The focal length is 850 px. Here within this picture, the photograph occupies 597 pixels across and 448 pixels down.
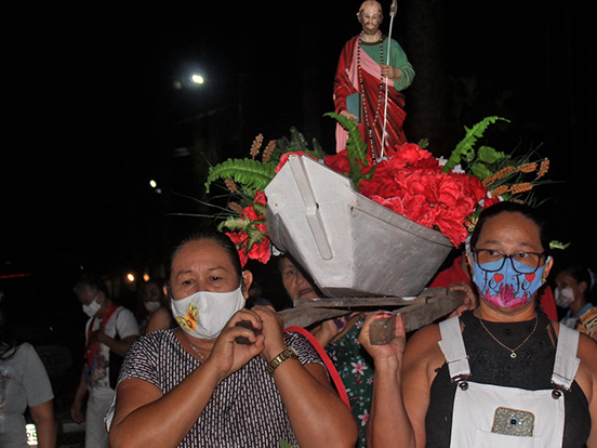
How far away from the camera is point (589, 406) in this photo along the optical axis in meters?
3.04

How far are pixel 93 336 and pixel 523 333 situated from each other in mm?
6565

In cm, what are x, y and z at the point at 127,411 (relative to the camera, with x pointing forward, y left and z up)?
(305, 60, -65)

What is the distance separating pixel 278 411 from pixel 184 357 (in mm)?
418

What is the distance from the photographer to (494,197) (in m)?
4.12

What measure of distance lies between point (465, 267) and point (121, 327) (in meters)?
5.21

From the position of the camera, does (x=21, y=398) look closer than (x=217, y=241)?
No

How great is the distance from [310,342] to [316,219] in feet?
1.62

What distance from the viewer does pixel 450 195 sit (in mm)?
3816

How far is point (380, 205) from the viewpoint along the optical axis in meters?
3.48

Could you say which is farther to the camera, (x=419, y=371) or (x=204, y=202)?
(x=204, y=202)

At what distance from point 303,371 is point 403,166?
1269mm

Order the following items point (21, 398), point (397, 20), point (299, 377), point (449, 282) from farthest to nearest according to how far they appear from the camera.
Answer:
point (397, 20), point (21, 398), point (449, 282), point (299, 377)

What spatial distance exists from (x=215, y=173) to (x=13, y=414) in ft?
8.56

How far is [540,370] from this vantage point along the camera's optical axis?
3.02 m

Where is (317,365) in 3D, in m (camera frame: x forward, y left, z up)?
(3.27, -0.07, -0.54)

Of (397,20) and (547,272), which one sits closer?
(547,272)

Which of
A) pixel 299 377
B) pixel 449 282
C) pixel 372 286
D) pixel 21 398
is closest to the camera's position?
pixel 299 377

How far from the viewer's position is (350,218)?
3.38 metres

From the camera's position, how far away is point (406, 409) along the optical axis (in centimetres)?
311

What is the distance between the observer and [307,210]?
3464 mm

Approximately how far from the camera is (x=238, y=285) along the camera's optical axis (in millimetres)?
3390

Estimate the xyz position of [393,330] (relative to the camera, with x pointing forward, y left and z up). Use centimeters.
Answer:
(310, -35, -39)
